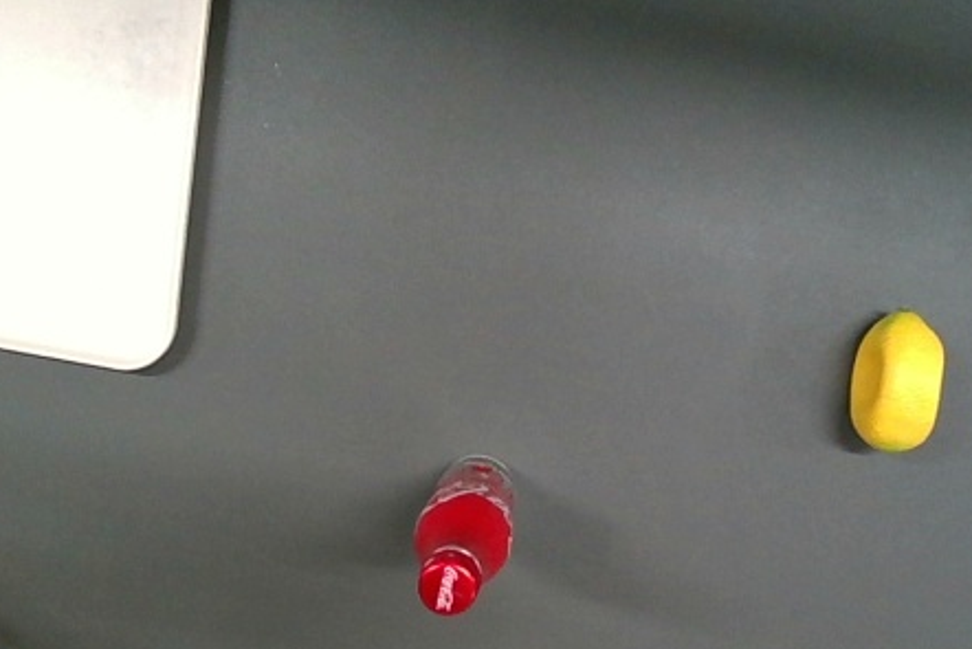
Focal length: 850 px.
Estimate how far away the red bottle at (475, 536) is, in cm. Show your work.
Real span: about 5.2 cm
Edge pixels: (416, 533), (511, 538)
Apparent span = sqrt((511 - 416)^2 + (538 - 533)^2) = 95 px
Distance from the camera = focal length * real span / apparent span = 850 * 5.2 / 95 = 46.5 cm
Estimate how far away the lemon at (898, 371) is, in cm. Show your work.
Real span: about 8.6 cm
Edge pixels: (887, 450), (907, 311)
Apparent span = sqrt((907 - 887)^2 + (450 - 311)^2) = 140 px
Distance from the camera = focal length * real span / apparent span = 850 * 8.6 / 140 = 52.2 cm
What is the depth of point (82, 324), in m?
0.550
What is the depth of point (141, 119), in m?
0.527
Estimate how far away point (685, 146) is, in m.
0.527
